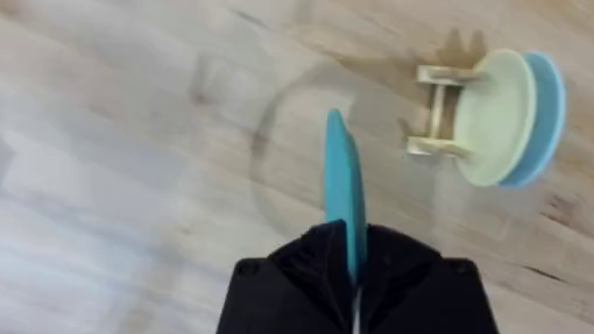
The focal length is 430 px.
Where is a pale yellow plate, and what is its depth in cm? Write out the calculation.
Location: (497, 105)
Edges: (476, 184), (512, 51)
Apparent size = √((512 − 476)² + (184 − 51)²) = 138 px
True size ≈ 10.9 cm
Distance from the camera = focal length × true size ÷ apparent size = 430 × 10.9 ÷ 138 = 34.0 cm
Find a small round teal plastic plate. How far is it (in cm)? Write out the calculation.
Location: (541, 147)
Edges: (525, 184), (550, 59)
Apparent size = √((550 − 525)² + (184 − 59)²) = 127 px
True size ≈ 9.7 cm
Distance from the camera = focal length × true size ÷ apparent size = 430 × 9.7 ÷ 127 = 32.8 cm
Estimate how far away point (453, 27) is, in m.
0.40
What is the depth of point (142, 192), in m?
0.41
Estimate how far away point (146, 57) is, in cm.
38.2
